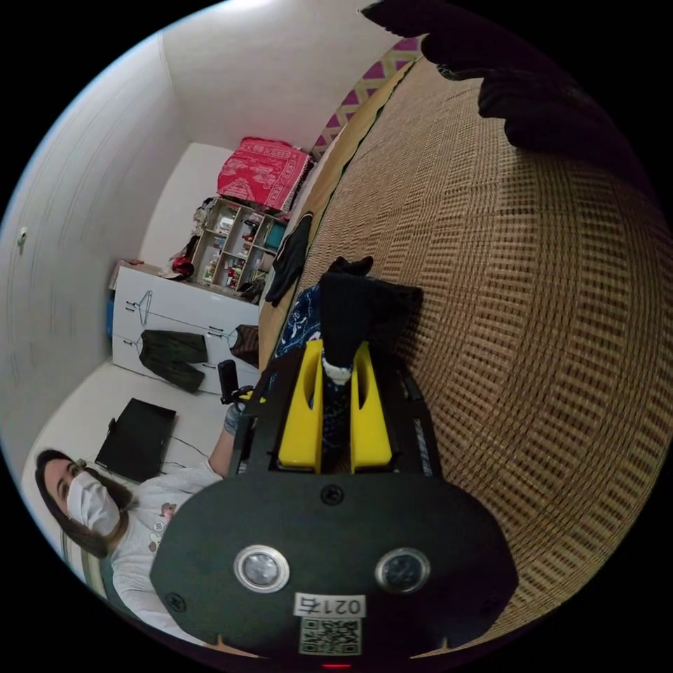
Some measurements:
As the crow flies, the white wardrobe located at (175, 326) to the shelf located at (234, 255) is 117 centimetres.
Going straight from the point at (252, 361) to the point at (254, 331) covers 41 centimetres.
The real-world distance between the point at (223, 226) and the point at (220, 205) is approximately 31 centimetres.
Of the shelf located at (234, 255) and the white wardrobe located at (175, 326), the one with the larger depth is the shelf.
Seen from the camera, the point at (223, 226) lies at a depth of 217 centimetres.
